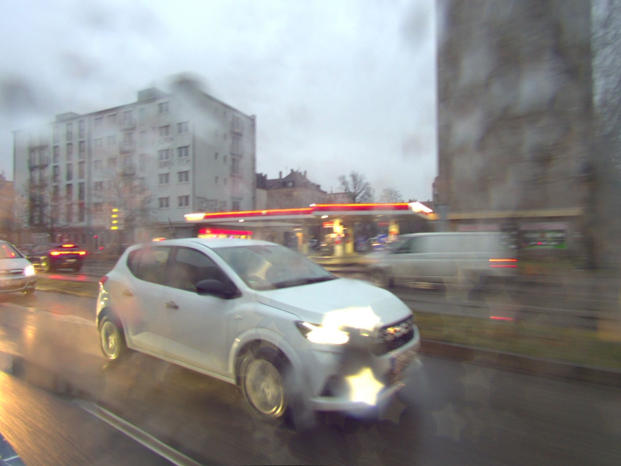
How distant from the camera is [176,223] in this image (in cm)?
4371

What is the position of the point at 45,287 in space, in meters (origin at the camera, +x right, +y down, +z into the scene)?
(-8.04, 1.61, 11.30)

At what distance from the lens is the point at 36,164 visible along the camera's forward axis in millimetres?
55039

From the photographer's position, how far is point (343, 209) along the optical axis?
104ft

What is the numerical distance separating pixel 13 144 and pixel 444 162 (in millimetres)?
62511

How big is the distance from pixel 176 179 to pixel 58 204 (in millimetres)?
15162

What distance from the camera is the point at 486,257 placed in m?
12.7

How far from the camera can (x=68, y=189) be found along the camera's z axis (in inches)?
2064

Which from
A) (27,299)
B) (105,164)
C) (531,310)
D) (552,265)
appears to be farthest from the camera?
(105,164)

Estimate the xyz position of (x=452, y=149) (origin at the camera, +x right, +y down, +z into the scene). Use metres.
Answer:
(14.23, -8.19, 39.87)

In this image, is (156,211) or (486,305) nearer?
(486,305)

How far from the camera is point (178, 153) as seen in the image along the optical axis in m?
44.1

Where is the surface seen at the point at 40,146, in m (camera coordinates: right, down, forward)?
(-39.60, -12.28, 54.29)

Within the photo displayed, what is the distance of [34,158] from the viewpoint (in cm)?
5520

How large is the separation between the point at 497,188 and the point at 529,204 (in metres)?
3.02

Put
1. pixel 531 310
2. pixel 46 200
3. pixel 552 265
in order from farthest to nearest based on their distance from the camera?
pixel 46 200 → pixel 552 265 → pixel 531 310

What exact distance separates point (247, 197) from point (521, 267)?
43636 millimetres

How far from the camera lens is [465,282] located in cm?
1283

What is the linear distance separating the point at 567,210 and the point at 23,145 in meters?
70.4

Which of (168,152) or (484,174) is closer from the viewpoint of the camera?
(484,174)

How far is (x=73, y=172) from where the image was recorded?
2028 inches

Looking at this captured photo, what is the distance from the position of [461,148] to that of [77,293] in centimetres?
3754

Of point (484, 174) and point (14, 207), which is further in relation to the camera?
point (14, 207)
